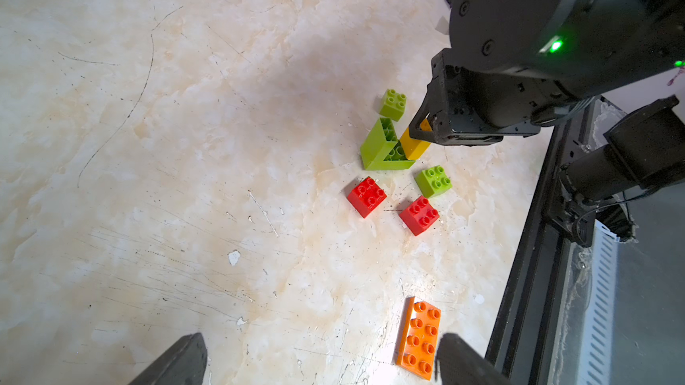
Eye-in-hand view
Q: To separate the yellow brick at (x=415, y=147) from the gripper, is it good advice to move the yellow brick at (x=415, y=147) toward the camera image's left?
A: no
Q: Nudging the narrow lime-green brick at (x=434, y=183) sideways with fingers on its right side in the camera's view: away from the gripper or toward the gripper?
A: toward the gripper
